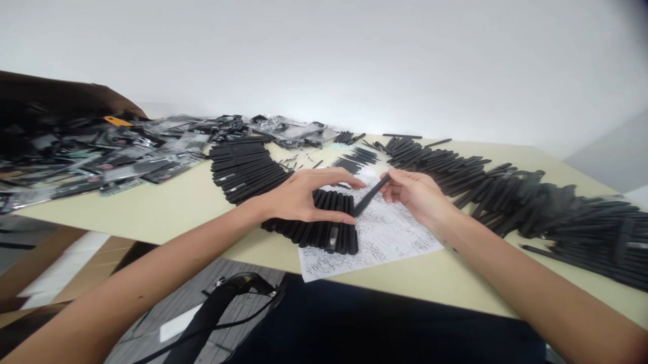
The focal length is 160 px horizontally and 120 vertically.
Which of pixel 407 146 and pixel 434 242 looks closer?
pixel 434 242

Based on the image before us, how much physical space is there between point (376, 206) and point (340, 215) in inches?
5.20

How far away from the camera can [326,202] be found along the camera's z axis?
296 mm

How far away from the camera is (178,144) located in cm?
46.6

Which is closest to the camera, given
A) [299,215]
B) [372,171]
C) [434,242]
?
[299,215]

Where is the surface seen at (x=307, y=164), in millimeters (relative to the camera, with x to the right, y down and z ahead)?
(-61, -55, 421)

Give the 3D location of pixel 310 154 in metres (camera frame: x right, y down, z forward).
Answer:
(-0.057, -0.100, 0.467)

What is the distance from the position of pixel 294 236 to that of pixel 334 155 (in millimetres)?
319

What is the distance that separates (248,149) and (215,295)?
434mm

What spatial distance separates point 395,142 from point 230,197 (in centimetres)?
50.9

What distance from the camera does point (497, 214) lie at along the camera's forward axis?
0.938 ft

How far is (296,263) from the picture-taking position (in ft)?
0.719

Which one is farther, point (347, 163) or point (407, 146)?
point (407, 146)

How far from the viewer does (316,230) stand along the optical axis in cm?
24.3

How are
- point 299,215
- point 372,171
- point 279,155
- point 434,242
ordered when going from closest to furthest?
point 299,215
point 434,242
point 372,171
point 279,155

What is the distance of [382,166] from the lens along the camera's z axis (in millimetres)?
422

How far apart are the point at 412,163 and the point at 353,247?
319 mm

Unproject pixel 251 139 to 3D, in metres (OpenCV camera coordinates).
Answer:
(-0.266, -0.181, 0.534)

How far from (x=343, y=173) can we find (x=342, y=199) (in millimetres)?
113

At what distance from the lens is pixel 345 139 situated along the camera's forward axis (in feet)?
1.807

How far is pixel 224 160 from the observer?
41.4 centimetres

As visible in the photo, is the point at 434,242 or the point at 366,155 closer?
the point at 434,242

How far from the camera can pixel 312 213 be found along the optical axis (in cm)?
20.1
